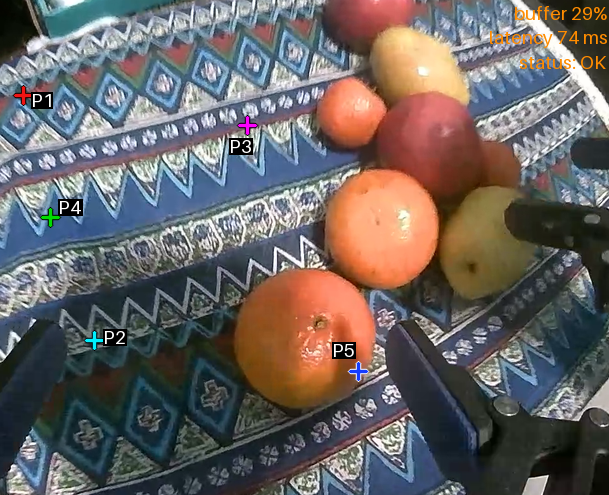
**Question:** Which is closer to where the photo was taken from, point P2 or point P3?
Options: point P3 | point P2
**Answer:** point P2

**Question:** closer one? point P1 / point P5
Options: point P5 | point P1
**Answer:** point P5

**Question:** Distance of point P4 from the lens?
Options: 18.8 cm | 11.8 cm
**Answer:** 18.8 cm

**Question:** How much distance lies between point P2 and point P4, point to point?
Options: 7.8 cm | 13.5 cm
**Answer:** 7.8 cm

